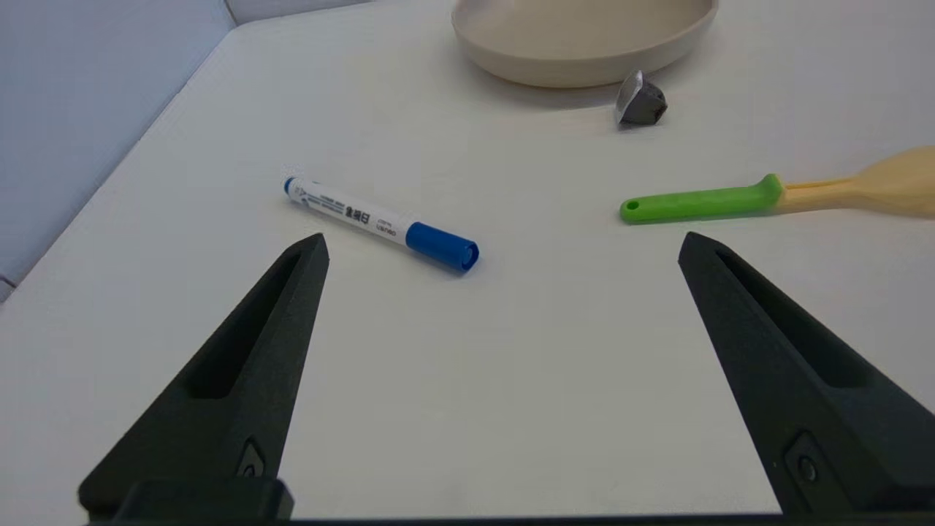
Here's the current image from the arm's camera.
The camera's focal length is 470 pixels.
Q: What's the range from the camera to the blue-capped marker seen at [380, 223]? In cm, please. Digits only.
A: 26.8
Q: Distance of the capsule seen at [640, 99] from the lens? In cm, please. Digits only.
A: 29.8
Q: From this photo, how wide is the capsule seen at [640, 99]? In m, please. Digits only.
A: 0.035
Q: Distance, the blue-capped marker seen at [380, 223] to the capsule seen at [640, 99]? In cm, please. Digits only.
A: 18.1
